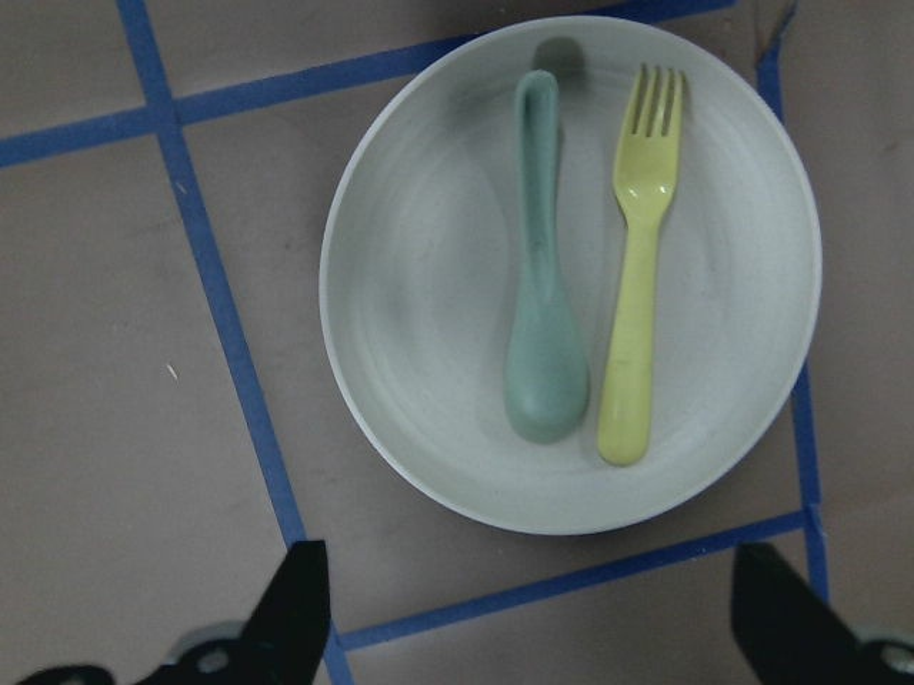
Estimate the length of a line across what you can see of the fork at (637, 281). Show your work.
Physical size ≈ 15.4 cm
Opposite edges: (625, 463), (653, 69)
Apparent size = √((653 − 625)² + (463 − 69)²) = 395 px
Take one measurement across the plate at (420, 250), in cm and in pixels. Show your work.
Physical size ≈ 19.8 cm
Opposite edges: (320, 275), (820, 275)
Apparent size = 820 − 320 = 500 px
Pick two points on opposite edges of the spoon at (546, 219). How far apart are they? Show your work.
Physical size ≈ 14.2 cm
Opposite edges: (546, 72), (546, 443)
Apparent size = 443 − 72 = 371 px
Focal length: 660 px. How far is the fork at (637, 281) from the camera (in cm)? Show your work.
Distance from the camera = focal length × physical size ÷ apparent size = 660 × 15.4 ÷ 395 = 25.7 cm
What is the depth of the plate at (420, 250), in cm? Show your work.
Distance from the camera = focal length × physical size ÷ apparent size = 660 × 19.8 ÷ 500 = 26.1 cm
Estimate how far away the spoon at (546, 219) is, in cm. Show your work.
Distance from the camera = focal length × physical size ÷ apparent size = 660 × 14.2 ÷ 371 = 25.3 cm
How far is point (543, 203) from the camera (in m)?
0.251
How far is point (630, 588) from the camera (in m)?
0.299
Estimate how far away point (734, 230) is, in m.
0.261
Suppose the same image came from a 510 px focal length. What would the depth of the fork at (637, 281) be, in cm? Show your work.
Distance from the camera = focal length × physical size ÷ apparent size = 510 × 15.4 ÷ 395 = 19.9 cm
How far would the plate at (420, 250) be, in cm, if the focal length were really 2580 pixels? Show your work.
Distance from the camera = focal length × physical size ÷ apparent size = 2580 × 19.8 ÷ 500 = 102.2 cm
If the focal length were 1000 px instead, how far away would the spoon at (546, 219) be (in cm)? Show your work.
Distance from the camera = focal length × physical size ÷ apparent size = 1000 × 14.2 ÷ 371 = 38.3 cm
